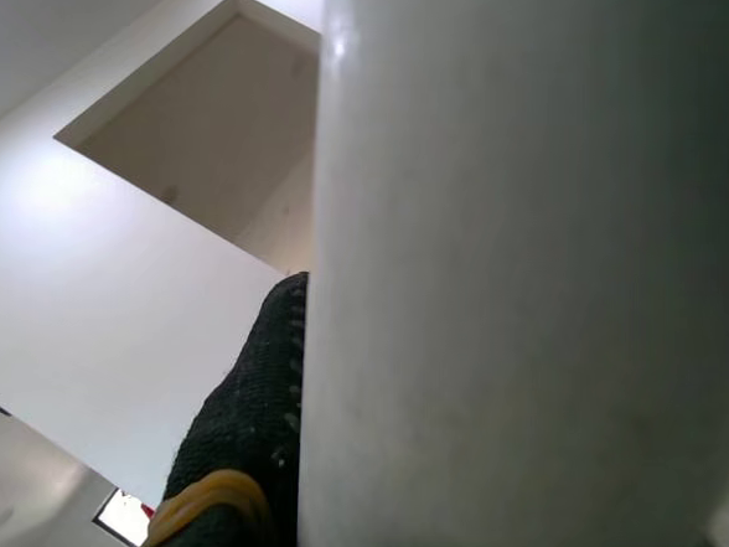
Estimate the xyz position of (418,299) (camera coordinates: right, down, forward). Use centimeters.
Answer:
(0.6, 0.3, 6.0)

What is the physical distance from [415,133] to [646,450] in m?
0.05

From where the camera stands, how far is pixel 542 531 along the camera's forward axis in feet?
0.21

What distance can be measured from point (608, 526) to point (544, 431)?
1.8 cm

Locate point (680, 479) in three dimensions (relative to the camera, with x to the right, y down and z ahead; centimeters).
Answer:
(4.0, 2.6, 6.3)

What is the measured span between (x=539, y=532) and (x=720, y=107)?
0.06 metres

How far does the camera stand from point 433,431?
0.06 meters

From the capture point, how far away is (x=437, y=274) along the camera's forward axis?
0.193ft

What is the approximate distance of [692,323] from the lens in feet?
0.18

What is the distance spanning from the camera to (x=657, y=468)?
0.06m

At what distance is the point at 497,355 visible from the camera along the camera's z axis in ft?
0.19

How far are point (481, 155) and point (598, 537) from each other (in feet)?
0.17

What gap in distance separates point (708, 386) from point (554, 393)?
18mm

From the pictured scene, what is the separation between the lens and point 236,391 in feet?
0.22

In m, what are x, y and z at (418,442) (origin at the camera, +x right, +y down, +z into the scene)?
(0.007, 0.021, 0.064)

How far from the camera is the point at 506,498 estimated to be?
0.210 feet

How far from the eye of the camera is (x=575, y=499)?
0.06 metres

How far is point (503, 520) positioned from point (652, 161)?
0.05 metres
